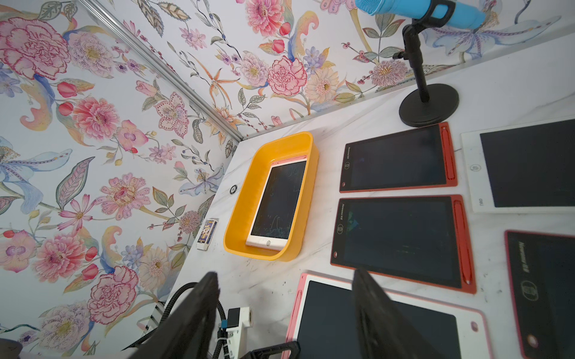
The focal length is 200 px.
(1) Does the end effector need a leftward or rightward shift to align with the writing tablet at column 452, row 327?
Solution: Right.
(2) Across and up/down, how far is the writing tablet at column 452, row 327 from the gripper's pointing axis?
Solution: Right by 9.2 inches / down by 8.4 inches.
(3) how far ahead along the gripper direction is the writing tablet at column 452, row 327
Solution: 3.9 inches.
